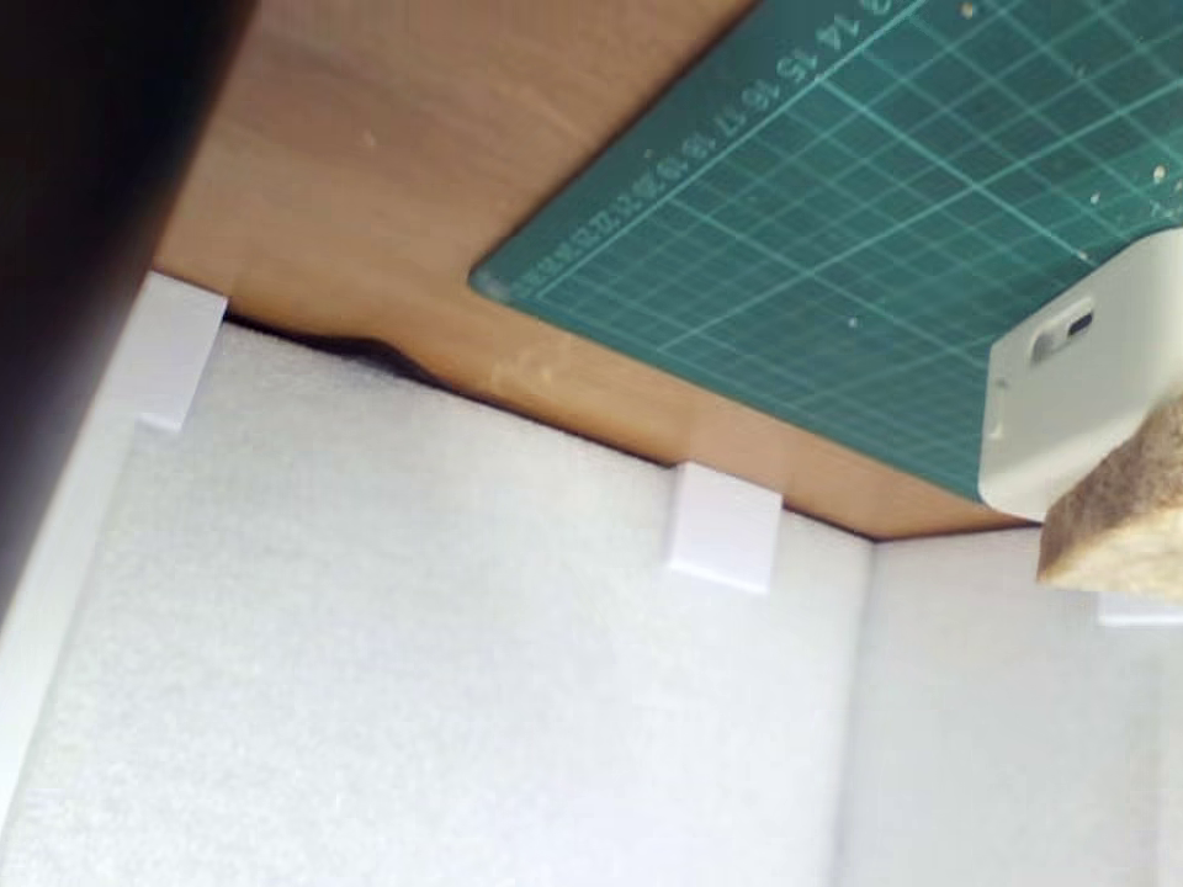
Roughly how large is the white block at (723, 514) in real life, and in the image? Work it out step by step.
Actual size ≈ 6.9 cm
Opposite edges: (713, 583), (730, 476)
Size in pixels = √((730 − 713)² + (583 − 476)²) = 108 px
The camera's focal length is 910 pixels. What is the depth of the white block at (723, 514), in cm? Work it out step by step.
Distance = focal length × actual size ÷ size in pixels = 910 × 6.9 ÷ 108 = 58.1 cm
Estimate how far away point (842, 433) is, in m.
0.47
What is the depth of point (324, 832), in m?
0.44
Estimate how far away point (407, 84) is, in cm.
27.7
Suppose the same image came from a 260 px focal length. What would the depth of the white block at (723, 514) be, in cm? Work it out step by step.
Distance = focal length × actual size ÷ size in pixels = 260 × 6.9 ÷ 108 = 16.6 cm
